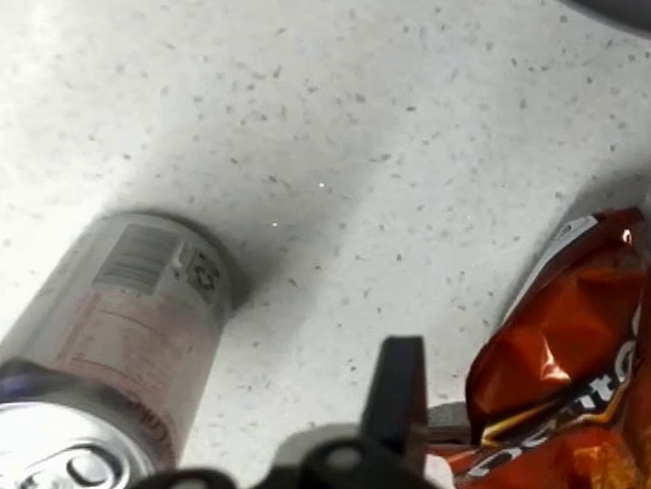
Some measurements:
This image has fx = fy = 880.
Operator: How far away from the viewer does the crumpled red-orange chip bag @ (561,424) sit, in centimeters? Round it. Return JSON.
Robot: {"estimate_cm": 28}
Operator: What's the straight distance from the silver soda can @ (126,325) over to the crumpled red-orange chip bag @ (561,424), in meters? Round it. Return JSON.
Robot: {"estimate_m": 0.14}
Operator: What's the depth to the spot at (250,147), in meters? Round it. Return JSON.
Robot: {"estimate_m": 0.30}
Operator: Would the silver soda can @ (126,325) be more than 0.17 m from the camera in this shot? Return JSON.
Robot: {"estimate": true}
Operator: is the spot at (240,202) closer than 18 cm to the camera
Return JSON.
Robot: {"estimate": false}
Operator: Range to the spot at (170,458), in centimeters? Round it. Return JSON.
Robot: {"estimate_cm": 24}
